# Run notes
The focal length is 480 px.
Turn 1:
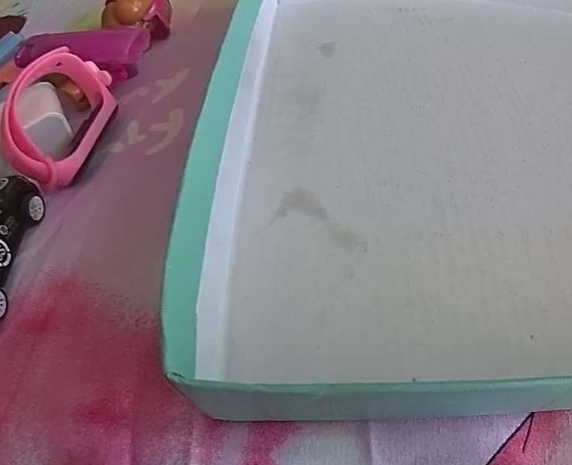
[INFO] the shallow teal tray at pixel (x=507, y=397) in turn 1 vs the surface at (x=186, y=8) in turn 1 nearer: The shallow teal tray at pixel (x=507, y=397) in turn 1.
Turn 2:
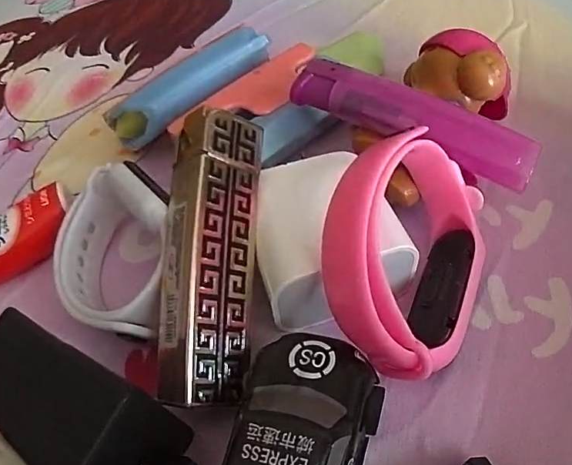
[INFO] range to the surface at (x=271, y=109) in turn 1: 19 cm.
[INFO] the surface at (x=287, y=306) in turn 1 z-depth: 13 cm.
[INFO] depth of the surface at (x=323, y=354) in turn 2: 11 cm.
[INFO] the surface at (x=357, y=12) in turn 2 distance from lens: 24 cm.
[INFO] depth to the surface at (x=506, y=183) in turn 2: 13 cm.
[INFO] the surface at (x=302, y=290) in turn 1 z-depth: 13 cm.
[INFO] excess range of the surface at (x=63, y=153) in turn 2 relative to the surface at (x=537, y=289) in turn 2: 7 cm.
